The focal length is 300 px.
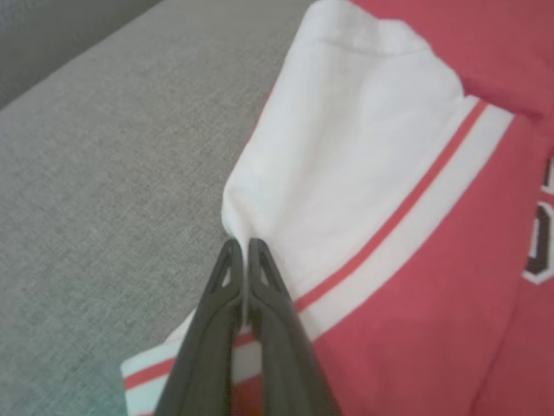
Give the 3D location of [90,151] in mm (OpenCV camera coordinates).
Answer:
(-83, -25, 124)

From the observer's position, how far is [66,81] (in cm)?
14.6

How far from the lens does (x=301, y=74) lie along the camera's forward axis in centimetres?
14.2

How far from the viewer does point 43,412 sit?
0.08 m

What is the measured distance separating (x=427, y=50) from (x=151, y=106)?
5.84 inches

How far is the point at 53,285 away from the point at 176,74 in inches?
4.53

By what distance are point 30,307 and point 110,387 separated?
4.1 cm

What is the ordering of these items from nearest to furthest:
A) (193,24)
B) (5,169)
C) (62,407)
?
(62,407)
(5,169)
(193,24)

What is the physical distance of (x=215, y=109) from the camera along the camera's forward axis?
0.14 meters

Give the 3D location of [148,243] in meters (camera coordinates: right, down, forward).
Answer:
(-0.049, 0.013, 0.108)

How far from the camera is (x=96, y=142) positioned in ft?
0.42

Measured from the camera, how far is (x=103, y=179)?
0.12 meters

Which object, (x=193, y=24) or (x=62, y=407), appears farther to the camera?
(x=193, y=24)

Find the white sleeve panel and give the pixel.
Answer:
(340, 143)

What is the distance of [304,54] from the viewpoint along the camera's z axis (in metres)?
0.15

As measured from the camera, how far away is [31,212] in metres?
0.11

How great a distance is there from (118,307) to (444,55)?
200mm

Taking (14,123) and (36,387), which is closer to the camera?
(36,387)
